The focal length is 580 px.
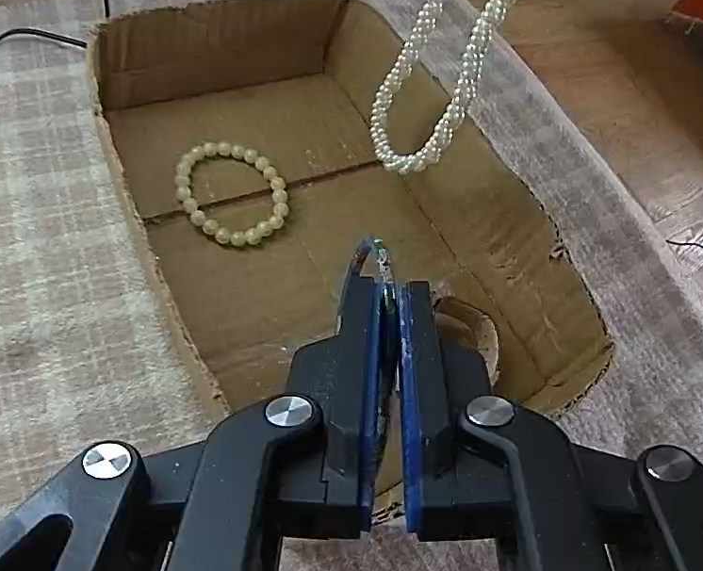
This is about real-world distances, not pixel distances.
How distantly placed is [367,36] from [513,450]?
0.30m

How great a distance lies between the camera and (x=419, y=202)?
1.076 feet

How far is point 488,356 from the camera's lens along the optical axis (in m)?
0.27

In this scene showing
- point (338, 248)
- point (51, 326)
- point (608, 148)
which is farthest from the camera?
point (608, 148)

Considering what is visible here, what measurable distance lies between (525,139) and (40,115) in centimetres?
31.5

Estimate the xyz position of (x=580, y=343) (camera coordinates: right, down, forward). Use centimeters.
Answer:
(10.7, 3.1, 26.3)

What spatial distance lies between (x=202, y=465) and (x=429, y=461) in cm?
2.9

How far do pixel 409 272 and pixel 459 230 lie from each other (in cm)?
3.7

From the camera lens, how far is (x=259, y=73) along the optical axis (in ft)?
1.09

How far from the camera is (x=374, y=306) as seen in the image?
0.357ft

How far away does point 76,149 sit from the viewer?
285 millimetres

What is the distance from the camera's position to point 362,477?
75 millimetres

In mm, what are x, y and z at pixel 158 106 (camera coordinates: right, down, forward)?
(-112, -98, 309)

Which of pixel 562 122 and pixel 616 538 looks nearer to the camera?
pixel 616 538

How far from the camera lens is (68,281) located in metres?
0.25

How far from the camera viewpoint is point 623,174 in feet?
3.10

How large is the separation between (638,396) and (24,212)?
1.148 ft

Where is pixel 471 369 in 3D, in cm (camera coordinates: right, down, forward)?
(2.0, 1.5, 9.5)

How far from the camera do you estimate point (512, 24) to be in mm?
1089

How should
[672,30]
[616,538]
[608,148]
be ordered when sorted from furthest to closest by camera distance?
1. [672,30]
2. [608,148]
3. [616,538]

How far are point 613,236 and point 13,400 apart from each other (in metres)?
0.36

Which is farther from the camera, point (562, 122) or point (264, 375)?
point (562, 122)

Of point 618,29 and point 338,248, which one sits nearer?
point 338,248
